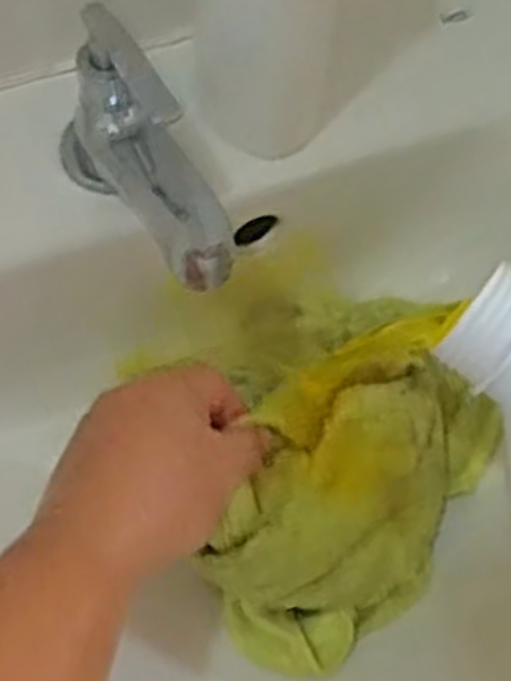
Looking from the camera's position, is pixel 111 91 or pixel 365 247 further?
pixel 365 247

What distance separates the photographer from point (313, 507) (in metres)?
0.440

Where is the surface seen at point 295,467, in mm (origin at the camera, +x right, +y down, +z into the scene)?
(17, 55, 444)

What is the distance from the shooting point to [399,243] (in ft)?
1.794

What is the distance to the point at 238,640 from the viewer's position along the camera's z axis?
1.577 feet

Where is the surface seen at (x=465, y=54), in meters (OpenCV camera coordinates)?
(0.111, -0.152, 0.539)

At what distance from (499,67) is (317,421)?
0.222 metres

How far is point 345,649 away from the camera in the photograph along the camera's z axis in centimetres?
46.7

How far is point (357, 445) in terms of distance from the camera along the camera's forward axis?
1.480ft

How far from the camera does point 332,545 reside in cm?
44.1

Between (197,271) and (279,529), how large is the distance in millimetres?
121

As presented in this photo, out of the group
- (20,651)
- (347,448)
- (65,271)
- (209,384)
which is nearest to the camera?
(20,651)

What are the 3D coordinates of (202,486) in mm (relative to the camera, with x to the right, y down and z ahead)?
(-19, 53, 372)

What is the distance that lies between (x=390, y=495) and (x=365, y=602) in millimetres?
55

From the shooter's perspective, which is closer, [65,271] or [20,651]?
[20,651]

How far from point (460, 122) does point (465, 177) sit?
29 mm

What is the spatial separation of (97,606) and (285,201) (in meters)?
0.277

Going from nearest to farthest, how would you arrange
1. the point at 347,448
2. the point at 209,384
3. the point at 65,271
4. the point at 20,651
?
the point at 20,651 < the point at 209,384 < the point at 347,448 < the point at 65,271

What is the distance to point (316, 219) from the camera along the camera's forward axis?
0.547 m

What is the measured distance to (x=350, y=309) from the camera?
0.549 meters

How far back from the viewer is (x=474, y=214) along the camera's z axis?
534 mm

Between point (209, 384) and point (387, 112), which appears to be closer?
point (209, 384)

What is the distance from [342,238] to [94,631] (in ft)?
0.925
